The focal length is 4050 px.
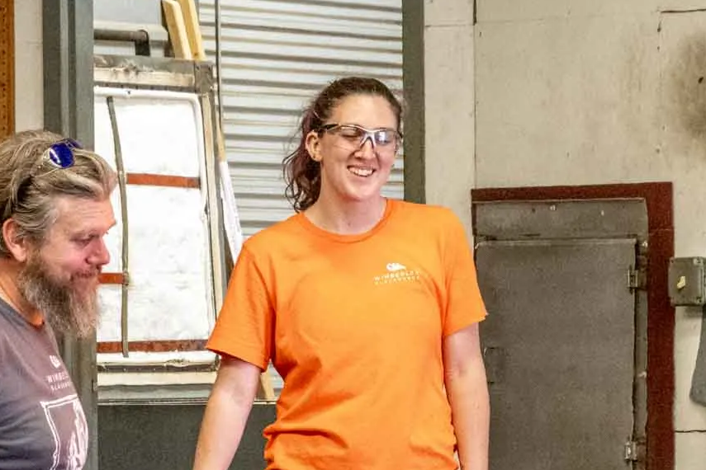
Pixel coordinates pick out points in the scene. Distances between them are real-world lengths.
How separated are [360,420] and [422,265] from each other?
44 centimetres

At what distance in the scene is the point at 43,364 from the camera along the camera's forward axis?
24.5 feet

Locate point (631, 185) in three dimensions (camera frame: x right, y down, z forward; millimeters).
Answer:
(829, -149, 12091)

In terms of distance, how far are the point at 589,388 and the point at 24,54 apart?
7.72 ft

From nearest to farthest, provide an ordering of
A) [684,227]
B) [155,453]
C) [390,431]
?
[390,431]
[684,227]
[155,453]

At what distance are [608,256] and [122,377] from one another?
4.08 metres

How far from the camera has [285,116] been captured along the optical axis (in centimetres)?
1944

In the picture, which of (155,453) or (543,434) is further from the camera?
(155,453)

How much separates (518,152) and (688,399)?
97 cm

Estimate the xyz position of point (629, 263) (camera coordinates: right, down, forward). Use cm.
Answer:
(82, 8, 1205)

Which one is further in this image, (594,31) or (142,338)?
(142,338)

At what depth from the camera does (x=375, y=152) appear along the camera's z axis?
9.00m

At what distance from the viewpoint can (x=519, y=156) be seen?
12393 mm

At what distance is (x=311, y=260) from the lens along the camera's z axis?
30.0ft

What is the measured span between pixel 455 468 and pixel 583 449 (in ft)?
9.37

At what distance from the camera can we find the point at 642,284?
1206 centimetres

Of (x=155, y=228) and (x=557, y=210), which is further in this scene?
(x=155, y=228)

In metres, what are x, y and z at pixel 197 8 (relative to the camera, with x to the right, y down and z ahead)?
(-0.71, -1.03, 18.51)

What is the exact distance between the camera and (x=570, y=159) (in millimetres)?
12254

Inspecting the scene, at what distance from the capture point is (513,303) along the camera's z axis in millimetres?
12343

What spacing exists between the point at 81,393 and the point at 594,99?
2.13 metres

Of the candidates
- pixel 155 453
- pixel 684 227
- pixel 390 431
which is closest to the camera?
pixel 390 431

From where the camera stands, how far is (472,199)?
12.5m
